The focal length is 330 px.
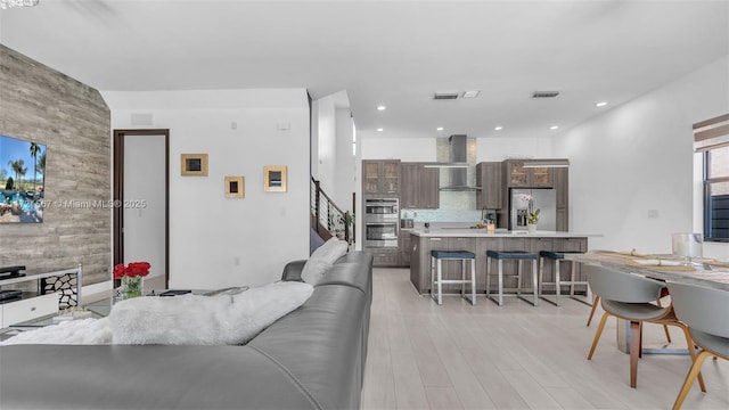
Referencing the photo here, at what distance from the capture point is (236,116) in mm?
5074

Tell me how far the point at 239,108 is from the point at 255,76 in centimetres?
94

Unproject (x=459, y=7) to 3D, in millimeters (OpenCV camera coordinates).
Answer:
(818, -1699, 2812)

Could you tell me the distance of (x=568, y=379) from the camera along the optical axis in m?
2.33

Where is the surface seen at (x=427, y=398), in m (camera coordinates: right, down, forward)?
(0.41, 1.24, 2.10)

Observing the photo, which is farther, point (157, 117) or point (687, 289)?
point (157, 117)

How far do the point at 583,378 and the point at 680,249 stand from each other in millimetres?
1283

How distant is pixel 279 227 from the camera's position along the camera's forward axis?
16.4 feet

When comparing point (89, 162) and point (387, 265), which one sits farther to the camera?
point (387, 265)

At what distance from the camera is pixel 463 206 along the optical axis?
25.8 ft

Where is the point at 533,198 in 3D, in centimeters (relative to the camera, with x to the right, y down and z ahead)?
(370, -14, 715)

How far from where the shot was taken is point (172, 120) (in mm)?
5082

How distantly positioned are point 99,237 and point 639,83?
8.02m

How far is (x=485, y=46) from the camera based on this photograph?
3.46 meters

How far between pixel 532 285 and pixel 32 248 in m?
6.50

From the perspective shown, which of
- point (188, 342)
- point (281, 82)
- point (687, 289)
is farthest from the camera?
point (281, 82)

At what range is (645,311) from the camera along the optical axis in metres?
2.38

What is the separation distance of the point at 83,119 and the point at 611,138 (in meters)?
8.39

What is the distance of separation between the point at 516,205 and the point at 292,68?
18.2 feet

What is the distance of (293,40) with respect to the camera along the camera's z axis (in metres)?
3.35

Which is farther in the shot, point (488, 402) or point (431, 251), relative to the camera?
point (431, 251)

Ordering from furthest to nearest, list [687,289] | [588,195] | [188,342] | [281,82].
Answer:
[588,195] → [281,82] → [687,289] → [188,342]

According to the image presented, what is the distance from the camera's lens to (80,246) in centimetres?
449
